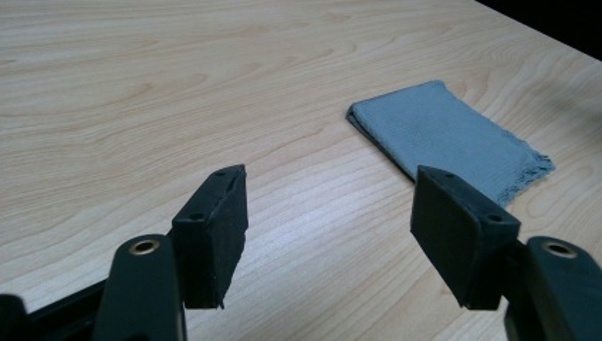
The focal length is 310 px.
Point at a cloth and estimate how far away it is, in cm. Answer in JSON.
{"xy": [450, 139], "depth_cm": 23.7}
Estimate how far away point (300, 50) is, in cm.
30.1
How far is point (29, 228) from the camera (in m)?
0.14
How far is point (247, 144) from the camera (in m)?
0.20
